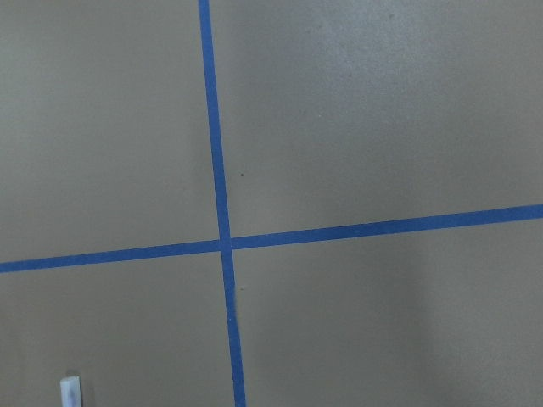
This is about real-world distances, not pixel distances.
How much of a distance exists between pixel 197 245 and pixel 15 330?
20.9 cm

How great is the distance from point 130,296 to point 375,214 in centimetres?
22.7

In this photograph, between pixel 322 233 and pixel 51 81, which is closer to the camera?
pixel 322 233

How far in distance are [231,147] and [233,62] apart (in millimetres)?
74

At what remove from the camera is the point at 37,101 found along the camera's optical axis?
38.7cm

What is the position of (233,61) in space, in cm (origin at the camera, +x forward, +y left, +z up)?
(34.1, 3.3, 12.3)

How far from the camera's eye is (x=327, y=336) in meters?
0.313

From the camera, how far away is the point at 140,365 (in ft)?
1.145

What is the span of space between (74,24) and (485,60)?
37.0cm

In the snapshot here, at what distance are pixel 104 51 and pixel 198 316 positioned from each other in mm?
262

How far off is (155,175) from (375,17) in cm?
22.9

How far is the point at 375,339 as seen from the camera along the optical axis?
305 millimetres

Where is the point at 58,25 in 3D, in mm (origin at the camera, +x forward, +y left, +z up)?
(384, 210, 174)

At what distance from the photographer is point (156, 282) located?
349 millimetres

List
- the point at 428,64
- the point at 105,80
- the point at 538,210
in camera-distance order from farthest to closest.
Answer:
the point at 105,80, the point at 428,64, the point at 538,210

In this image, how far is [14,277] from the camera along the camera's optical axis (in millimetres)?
384

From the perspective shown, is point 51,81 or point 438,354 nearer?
point 438,354

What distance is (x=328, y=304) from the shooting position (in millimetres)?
314

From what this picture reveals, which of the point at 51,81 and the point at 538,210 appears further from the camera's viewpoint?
the point at 51,81

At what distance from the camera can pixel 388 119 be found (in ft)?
1.015

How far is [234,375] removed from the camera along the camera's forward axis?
329mm

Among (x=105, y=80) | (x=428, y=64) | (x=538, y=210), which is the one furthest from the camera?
(x=105, y=80)

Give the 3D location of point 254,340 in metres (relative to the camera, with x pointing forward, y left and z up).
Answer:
(0.326, 0.014, -0.116)
